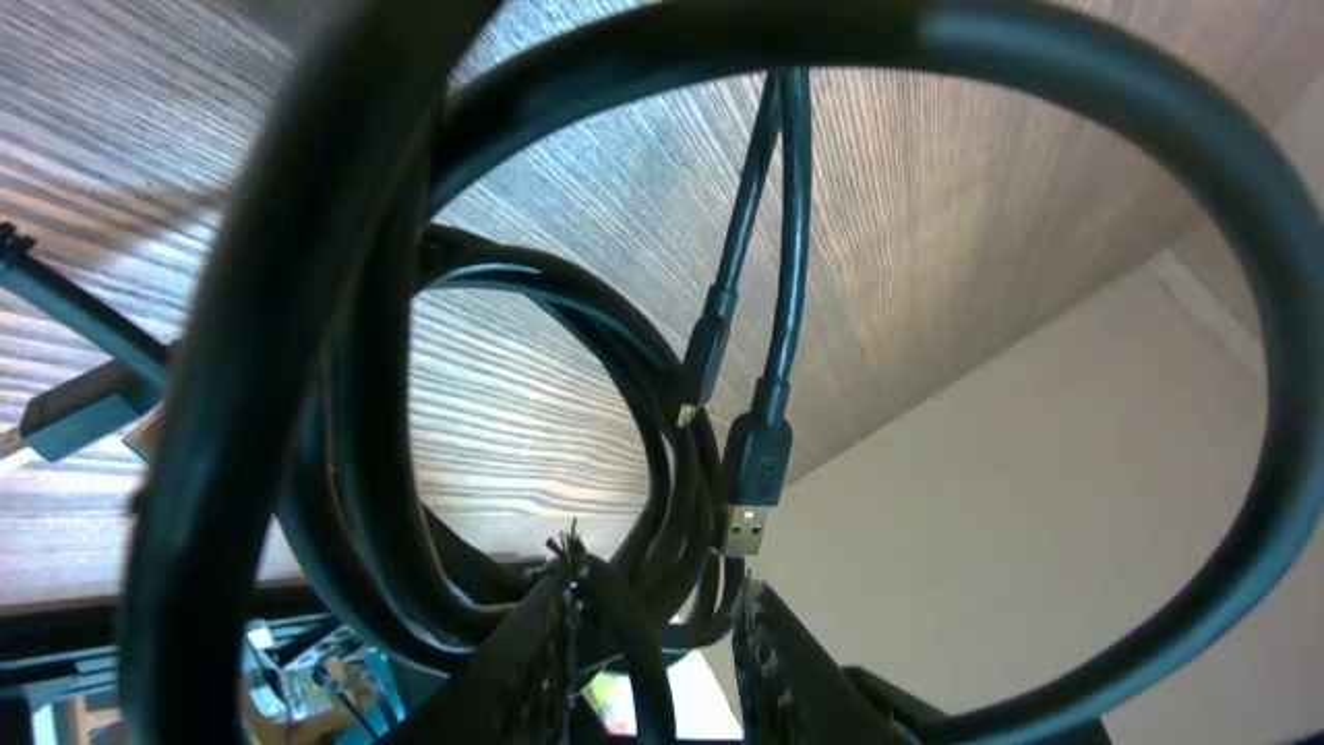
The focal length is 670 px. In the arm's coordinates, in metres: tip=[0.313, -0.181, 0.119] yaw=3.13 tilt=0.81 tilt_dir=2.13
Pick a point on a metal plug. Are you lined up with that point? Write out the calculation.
Metal plug: at (749, 516)
Where the gripper would land if lowered vertically: (363, 49)
Offset right in the image ≈ 0.033 m
Offset up in the image ≈ -0.058 m
Image right, in the arm's axes = (cos(yaw), sin(yaw)) = (cos(3.13), sin(3.13)) = (-1.000, 0.012)
Image up, in the arm's axes = (-sin(yaw), cos(yaw)) = (-0.012, -1.000)
Move = offset right · image right + offset up · image up = 0.033 · (-1.000, 0.012) + (-0.058) · (-0.012, -1.000) = (-0.032, 0.058) m
Target = tip + move = (0.313, -0.181) + (-0.032, 0.058) = (0.281, -0.123) m
Length of the move = √((-0.032)² + 0.058²) = 0.066 m
Lined up (within 0.02 m)? 0.066 ≥ 0.02, so no
